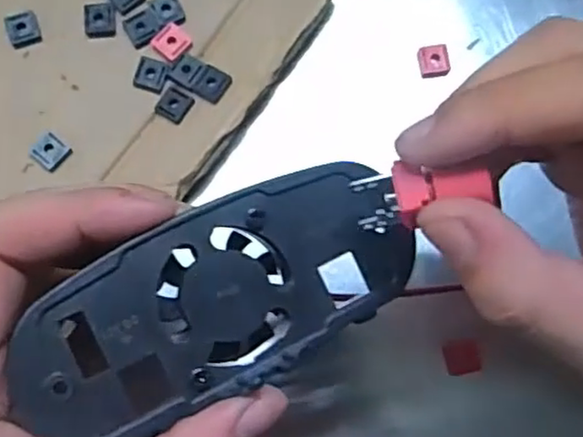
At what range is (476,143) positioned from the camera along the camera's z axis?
0.146m

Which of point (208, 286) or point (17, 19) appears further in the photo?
point (17, 19)

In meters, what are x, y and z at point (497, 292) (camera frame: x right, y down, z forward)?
(0.047, 0.017, 0.150)

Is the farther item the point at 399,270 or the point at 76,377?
the point at 399,270

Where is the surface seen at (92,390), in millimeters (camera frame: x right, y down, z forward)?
(-50, 43, 162)

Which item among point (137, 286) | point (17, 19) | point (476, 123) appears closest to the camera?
point (476, 123)

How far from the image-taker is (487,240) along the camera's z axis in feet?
0.486

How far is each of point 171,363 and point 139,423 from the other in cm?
1.7

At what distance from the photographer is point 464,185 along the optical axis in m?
0.155

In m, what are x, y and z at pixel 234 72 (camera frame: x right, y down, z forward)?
(-0.025, -0.062, 0.279)

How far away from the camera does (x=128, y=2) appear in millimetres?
284

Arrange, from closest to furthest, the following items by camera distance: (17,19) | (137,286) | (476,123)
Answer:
(476,123)
(137,286)
(17,19)

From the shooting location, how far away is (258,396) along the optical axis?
6.59 inches

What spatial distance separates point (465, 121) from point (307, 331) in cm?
7.1

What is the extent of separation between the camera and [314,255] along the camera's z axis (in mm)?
182

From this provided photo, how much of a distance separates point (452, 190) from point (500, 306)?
0.029 metres

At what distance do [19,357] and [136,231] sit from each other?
4.2 centimetres

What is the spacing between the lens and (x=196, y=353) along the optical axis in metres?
0.171

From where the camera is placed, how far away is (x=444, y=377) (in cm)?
27.2

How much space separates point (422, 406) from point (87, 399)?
158mm

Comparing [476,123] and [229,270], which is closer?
[476,123]

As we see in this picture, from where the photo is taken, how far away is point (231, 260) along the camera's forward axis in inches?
6.94

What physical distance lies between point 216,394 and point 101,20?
185 mm
